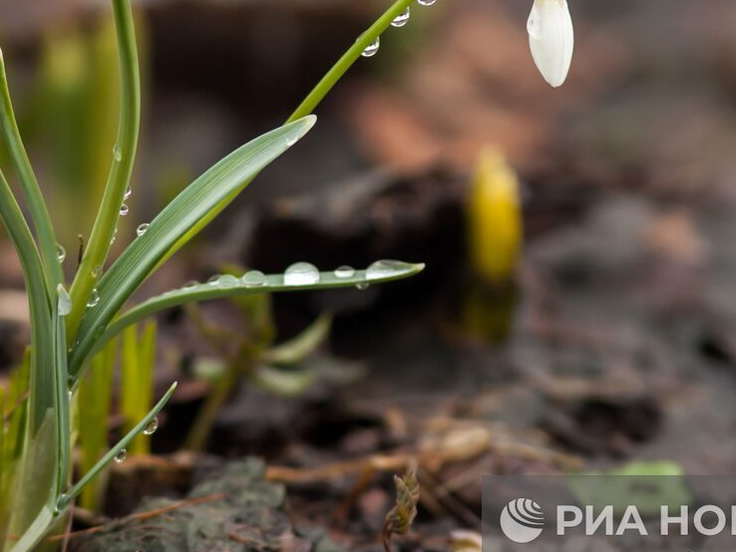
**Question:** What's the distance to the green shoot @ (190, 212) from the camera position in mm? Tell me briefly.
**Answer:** Roughly 241 mm from the viewpoint.

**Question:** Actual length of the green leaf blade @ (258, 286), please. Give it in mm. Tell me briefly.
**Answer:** Maybe 49 mm.

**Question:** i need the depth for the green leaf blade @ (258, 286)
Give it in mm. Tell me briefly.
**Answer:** The camera is 237 mm from the green leaf blade @ (258, 286).

